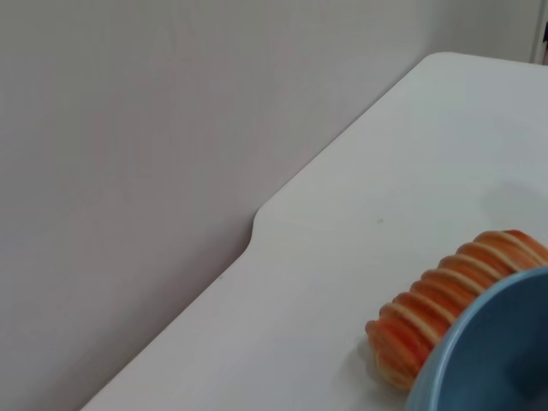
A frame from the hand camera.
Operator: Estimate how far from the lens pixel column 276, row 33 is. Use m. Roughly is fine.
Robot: Its depth is about 0.42 m.
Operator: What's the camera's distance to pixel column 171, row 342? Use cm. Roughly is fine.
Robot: 37 cm or so.
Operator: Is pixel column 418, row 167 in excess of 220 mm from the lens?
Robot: yes
